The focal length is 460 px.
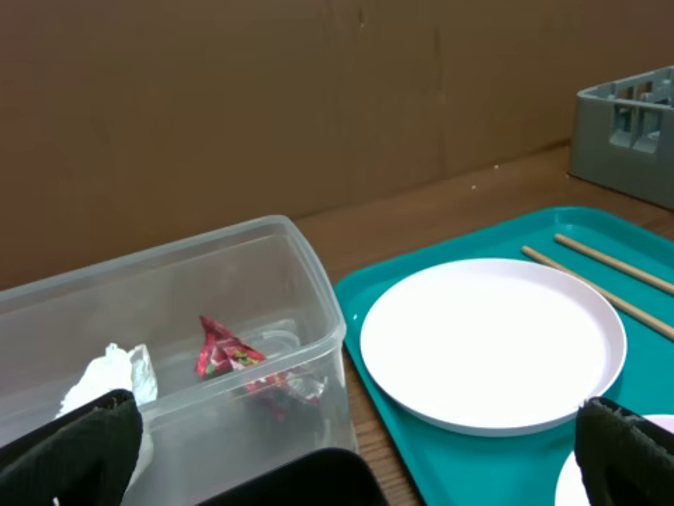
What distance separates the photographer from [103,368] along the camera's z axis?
337mm

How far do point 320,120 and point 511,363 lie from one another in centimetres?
38.9

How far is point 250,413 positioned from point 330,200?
1.427 ft

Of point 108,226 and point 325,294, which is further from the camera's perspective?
point 108,226

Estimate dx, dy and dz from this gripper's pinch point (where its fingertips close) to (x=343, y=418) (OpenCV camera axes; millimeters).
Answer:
(0, 58, 160)

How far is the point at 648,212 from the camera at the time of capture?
472mm

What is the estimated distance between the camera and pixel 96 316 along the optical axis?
1.203 ft

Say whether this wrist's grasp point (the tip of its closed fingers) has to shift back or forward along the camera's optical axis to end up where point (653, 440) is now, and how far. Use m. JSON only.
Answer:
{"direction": "back", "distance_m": 0.025}

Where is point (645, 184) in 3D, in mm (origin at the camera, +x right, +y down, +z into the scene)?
(343, -76, 487)

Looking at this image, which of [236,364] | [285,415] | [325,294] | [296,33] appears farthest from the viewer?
[296,33]

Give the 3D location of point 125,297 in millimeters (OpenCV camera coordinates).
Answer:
(-166, 35, 366)

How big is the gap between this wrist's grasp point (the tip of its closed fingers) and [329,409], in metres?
0.160

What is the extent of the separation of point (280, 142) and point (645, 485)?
21.81 inches

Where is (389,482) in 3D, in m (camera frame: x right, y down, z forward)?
(0.031, 0.134, 0.264)

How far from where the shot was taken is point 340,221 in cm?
60.0

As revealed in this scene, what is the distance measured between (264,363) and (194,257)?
0.173 metres

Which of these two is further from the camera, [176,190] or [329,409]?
[176,190]

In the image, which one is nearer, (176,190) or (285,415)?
(285,415)

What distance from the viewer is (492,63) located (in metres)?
0.604

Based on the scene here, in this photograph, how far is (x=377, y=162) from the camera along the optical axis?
624 mm

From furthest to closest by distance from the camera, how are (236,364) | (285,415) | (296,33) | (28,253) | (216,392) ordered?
(28,253), (296,33), (236,364), (285,415), (216,392)

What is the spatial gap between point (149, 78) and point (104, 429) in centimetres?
51.5

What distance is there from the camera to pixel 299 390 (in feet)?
0.758

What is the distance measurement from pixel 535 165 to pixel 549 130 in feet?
0.233

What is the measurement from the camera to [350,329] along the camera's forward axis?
15.29 inches

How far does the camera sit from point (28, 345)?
36.1 cm

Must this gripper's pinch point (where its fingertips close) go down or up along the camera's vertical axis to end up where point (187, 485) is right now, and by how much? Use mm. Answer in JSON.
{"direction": "down", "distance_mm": 83}
